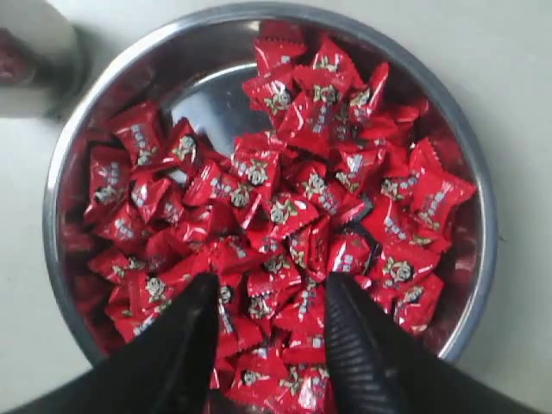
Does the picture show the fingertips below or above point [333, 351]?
Above.
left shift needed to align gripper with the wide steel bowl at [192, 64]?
Yes.
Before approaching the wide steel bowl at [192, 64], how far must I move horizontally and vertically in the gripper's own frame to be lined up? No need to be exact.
Left: 4 centimeters and up: 5 centimeters.
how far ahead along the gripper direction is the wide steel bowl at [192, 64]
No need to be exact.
Around 15 centimeters.
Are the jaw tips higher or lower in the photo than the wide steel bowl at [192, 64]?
Lower.
